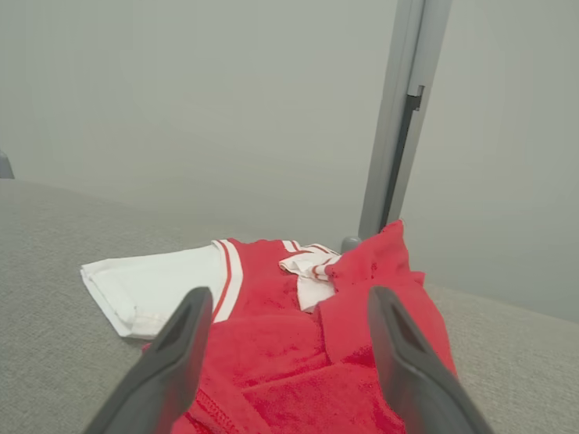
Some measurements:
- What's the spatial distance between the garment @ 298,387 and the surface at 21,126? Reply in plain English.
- The direct distance between the garment @ 298,387 and the surface at 21,126 works out to 41.9 inches.
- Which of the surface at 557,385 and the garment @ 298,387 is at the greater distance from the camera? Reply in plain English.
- Comparing the surface at 557,385 with the garment @ 298,387, the object at greater depth is the surface at 557,385.
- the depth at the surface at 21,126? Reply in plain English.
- Looking through the camera, the surface at 21,126 is about 37.5 inches away.
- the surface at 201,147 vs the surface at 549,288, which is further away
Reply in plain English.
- Between the surface at 201,147 and the surface at 549,288, the greater distance from the camera belongs to the surface at 201,147.
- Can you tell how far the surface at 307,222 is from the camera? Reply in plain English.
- The camera sees the surface at 307,222 at a depth of 29.1 inches.
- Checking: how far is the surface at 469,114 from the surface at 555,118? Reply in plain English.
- From the surface at 469,114 to the surface at 555,118 it is 4.2 inches.
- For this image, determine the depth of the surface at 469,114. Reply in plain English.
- In camera coordinates, the surface at 469,114 has a depth of 22.3 inches.
